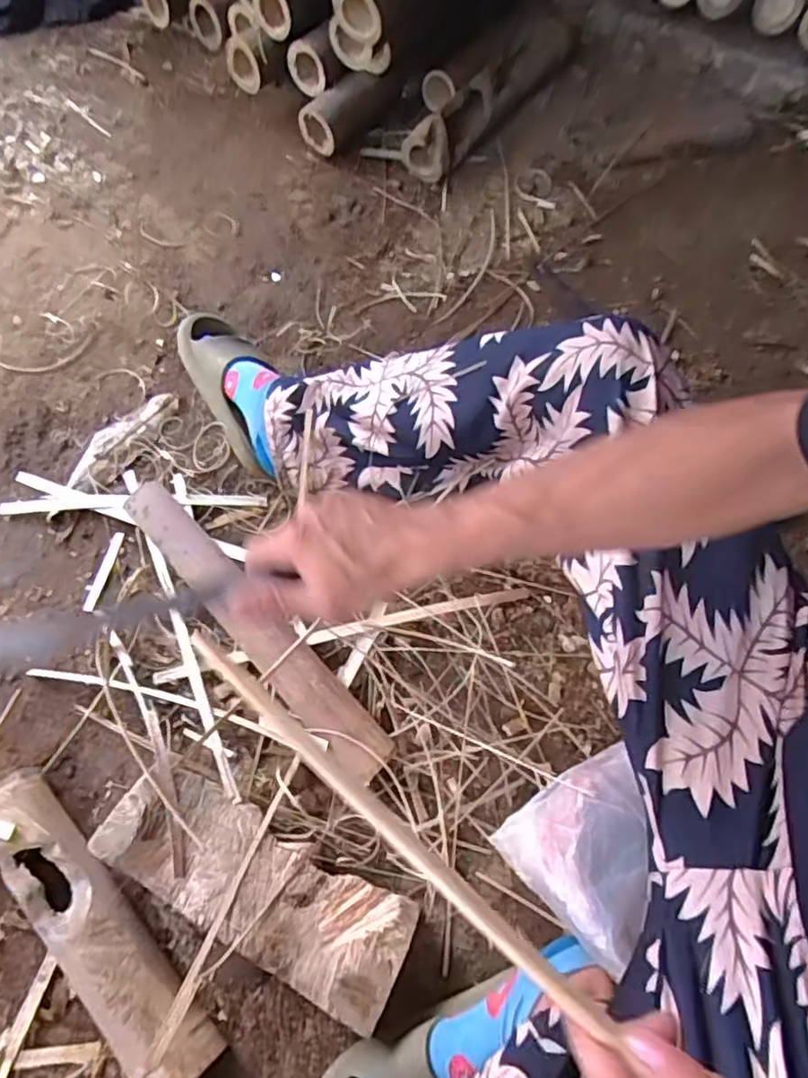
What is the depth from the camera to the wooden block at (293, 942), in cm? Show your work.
Opposite edges: (113, 806), (398, 978)
Real size across the line of sight ≈ 31.0 cm
Size in pixels = √((398 - 113)² + (978 - 806)²) = 333 px
Focal length ≈ 650 px
Distance = focal length × real size / size in pixels = 650 × 31.0 / 333 = 60.5 cm
